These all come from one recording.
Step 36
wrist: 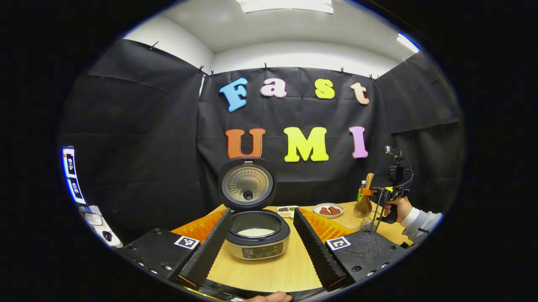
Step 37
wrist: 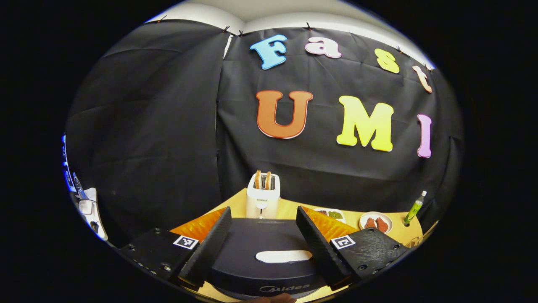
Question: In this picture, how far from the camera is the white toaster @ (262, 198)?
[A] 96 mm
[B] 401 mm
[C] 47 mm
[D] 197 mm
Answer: B

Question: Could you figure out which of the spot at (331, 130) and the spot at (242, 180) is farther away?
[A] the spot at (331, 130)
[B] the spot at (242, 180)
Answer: B

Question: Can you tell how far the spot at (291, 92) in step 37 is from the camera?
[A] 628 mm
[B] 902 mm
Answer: A

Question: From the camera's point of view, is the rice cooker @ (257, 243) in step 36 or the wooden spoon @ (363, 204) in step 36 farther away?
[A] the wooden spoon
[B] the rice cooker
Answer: A

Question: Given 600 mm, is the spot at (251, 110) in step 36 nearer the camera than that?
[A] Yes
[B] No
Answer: B

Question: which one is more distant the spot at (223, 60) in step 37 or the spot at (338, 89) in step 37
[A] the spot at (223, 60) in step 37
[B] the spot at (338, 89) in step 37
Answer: A

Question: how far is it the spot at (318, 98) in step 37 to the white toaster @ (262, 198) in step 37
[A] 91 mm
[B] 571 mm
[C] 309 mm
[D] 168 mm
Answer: B

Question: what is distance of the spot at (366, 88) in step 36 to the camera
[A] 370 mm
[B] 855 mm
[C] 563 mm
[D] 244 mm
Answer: B

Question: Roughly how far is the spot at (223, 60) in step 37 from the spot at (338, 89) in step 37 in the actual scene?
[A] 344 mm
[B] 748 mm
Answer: B

